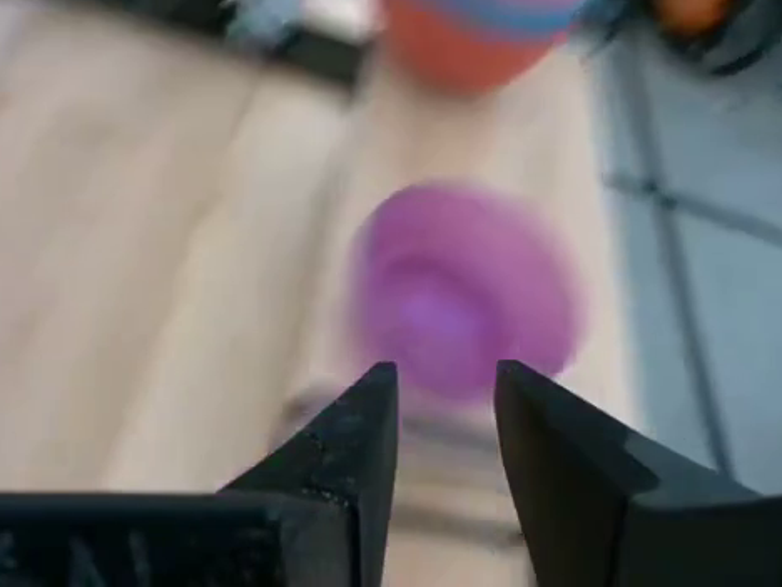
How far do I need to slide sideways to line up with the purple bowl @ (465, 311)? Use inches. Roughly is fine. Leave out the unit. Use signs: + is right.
+1
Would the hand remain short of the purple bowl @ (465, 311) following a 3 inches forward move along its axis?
Yes
